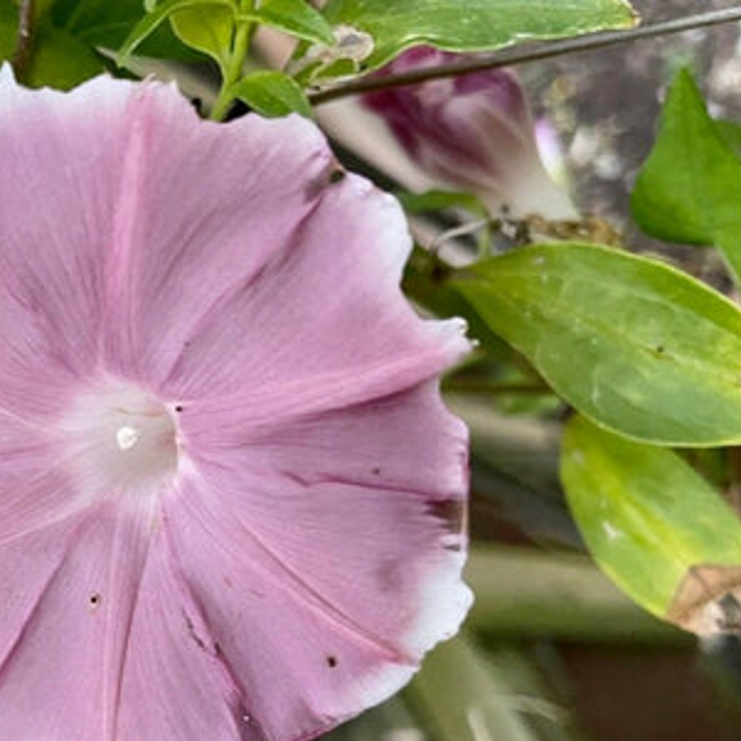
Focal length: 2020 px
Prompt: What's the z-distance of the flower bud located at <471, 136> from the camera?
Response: about 27.6 cm

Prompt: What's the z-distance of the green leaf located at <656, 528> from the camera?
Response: about 25.6 cm

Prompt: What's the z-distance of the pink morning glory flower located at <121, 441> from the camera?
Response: about 22.1 cm

